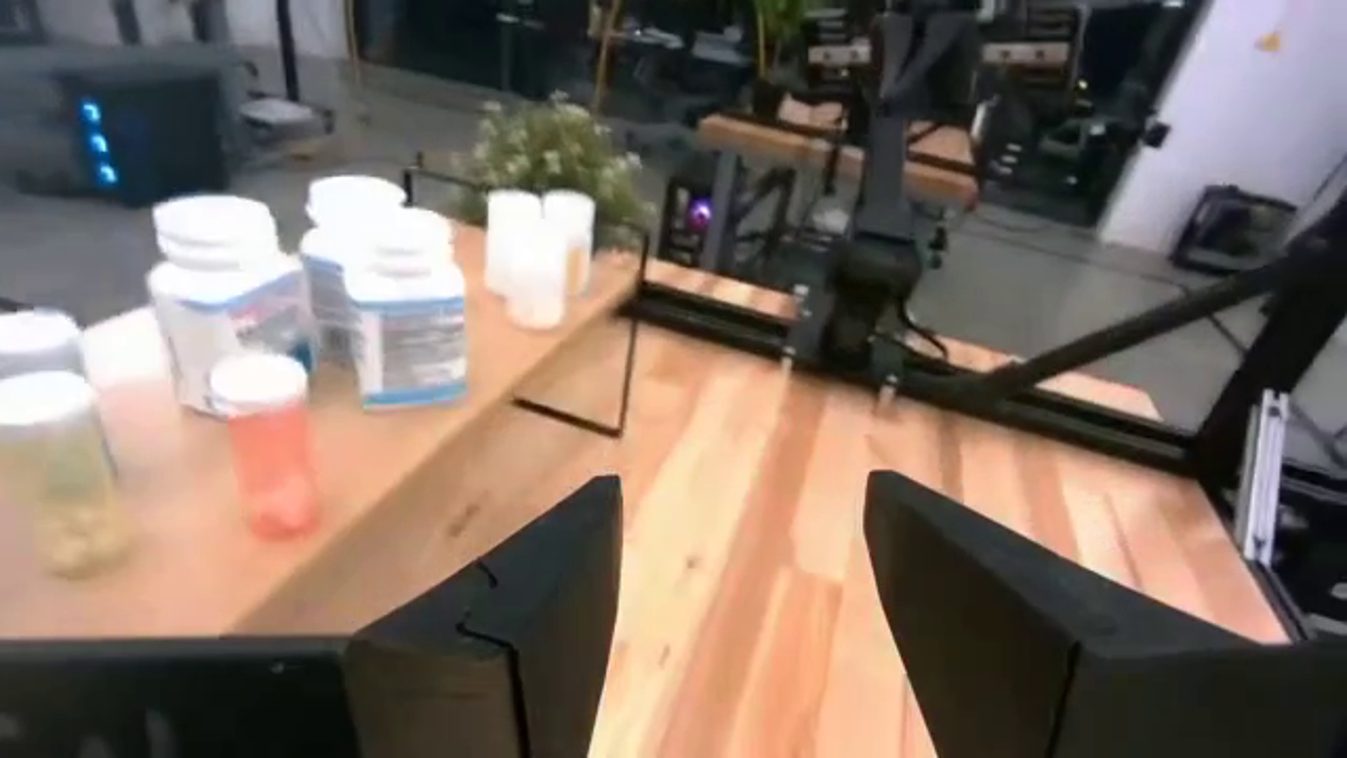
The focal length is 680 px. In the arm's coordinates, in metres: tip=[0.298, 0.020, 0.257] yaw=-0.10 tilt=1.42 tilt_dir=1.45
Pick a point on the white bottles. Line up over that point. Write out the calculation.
White bottles: at (400, 316)
Going straight down, the gripper lands: below the picture
Error right in the picture ≈ -0.120 m
Error up in the picture ≈ 0.182 m
Picture right, in the arm's axes = (cos(yaw), sin(yaw)) = (cos(-0.10), sin(-0.10)) = (0.995, -0.100)
Picture up, in the arm's axes = (-sin(yaw), cos(yaw)) = (0.100, 0.995)
Move = error right · picture right + error up · picture up = -0.120 · (0.995, -0.100) + 0.182 · (0.100, 0.995) = (-0.101, 0.193) m
Goal = tip + move = (0.298, 0.020) + (-0.101, 0.193) = (0.197, 0.213) m
Length of the move = √((-0.101)² + 0.193²) = 0.218 m
Lined up before the move (within 0.02 m)? 0.218 ≥ 0.02, so no
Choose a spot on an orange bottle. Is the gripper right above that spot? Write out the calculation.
Orange bottle: at (266, 430)
Going straight down, the gripper lands: below the picture
Error right in the picture ≈ -0.132 m
Error up in the picture ≈ 0.096 m
Picture right, in the arm's axes = (cos(yaw), sin(yaw)) = (cos(-0.10), sin(-0.10)) = (0.995, -0.100)
Picture up, in the arm's axes = (-sin(yaw), cos(yaw)) = (0.100, 0.995)
Move = error right · picture right + error up · picture up = -0.132 · (0.995, -0.100) + 0.096 · (0.100, 0.995) = (-0.122, 0.109) m
Goal = tip + move = (0.298, 0.020) + (-0.122, 0.109) = (0.176, 0.129) m
Length of the move = √((-0.122)² + 0.109²) = 0.164 m
Lined up (within 0.02 m)? 0.164 ≥ 0.02, so no
